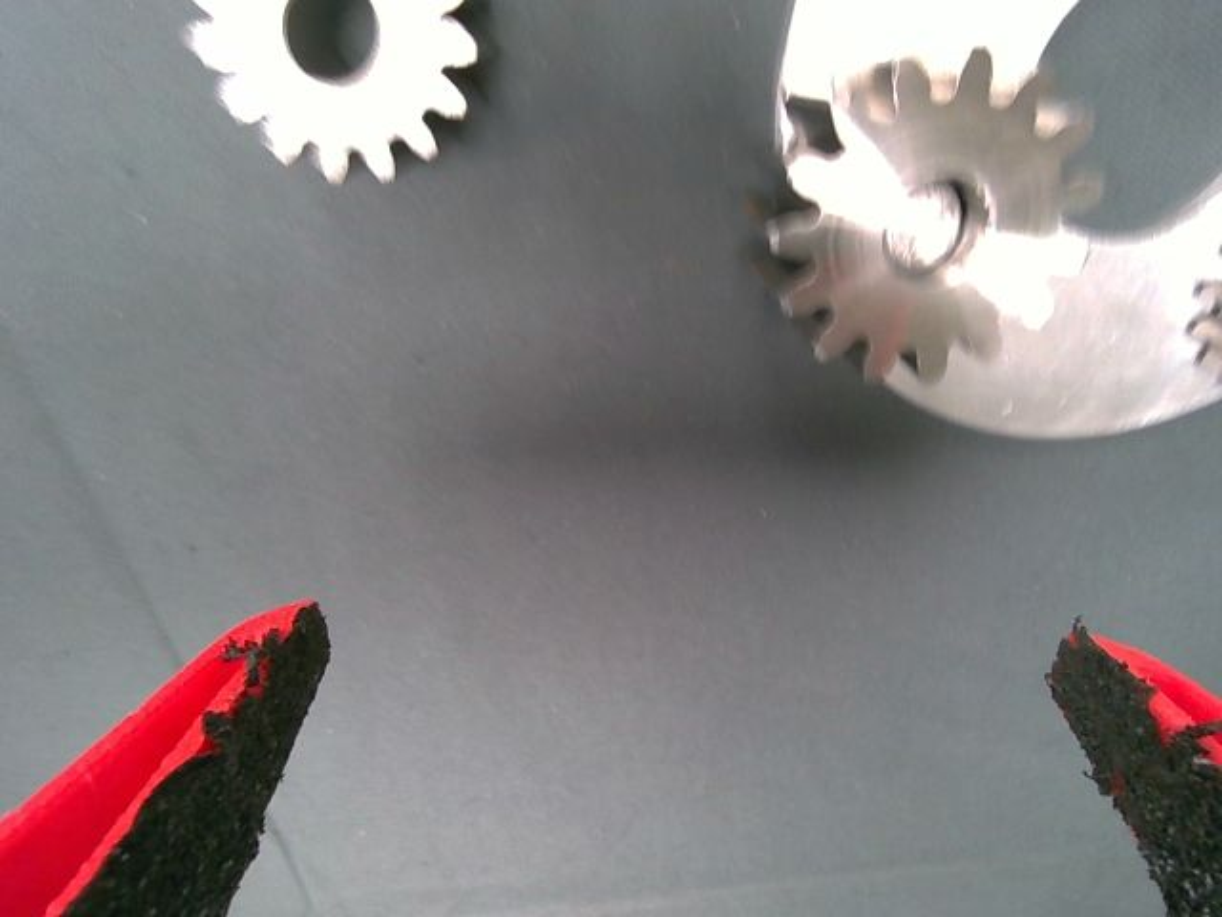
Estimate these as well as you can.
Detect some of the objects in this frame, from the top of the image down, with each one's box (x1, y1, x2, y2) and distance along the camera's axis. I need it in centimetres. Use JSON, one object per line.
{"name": "silver metal gear", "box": [185, 0, 477, 183], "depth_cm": 11.7}
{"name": "curved metal plate", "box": [779, 0, 1222, 437], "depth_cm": 16.2}
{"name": "silver metal gear", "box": [768, 48, 1100, 380], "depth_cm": 11.2}

